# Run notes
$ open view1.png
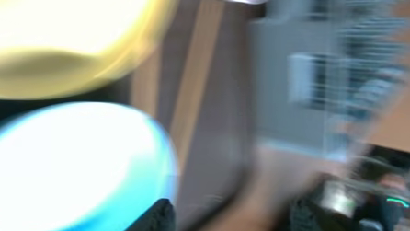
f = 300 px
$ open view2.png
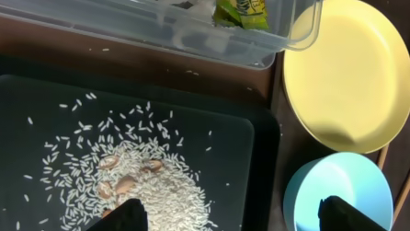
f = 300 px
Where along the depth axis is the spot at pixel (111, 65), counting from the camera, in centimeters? 29.4
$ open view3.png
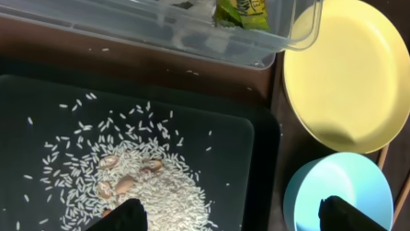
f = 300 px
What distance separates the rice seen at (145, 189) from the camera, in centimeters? 28.6
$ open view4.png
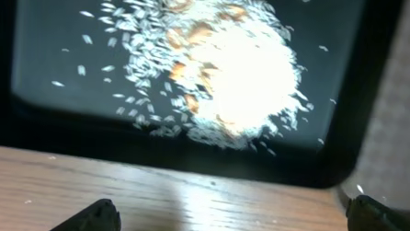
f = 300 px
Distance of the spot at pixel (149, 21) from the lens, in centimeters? 22.0
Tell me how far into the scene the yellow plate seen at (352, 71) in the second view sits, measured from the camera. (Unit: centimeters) 35.2
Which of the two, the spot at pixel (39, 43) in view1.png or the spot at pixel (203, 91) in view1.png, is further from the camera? spot at pixel (203, 91) in view1.png
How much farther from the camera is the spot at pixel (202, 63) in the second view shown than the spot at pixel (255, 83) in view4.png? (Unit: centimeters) 8.0
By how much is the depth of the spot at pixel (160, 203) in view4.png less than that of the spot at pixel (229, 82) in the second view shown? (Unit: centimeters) 6.0
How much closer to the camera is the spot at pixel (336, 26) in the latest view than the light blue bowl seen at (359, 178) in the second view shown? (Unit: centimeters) 9.0
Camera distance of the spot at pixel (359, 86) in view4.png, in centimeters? 22.7
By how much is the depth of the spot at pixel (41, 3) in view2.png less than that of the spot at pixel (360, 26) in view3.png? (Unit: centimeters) 9.7
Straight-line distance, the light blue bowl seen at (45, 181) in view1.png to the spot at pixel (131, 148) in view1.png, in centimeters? 5.7
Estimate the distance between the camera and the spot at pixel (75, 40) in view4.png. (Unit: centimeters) 22.1
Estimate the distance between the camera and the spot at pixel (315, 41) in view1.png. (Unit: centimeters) 29.8
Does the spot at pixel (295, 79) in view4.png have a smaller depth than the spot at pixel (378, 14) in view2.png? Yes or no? yes
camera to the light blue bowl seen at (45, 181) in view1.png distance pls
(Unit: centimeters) 20.1
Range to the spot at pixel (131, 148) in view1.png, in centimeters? 22.5
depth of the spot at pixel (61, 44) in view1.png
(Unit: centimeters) 19.0
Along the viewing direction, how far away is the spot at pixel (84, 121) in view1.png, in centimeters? 19.0
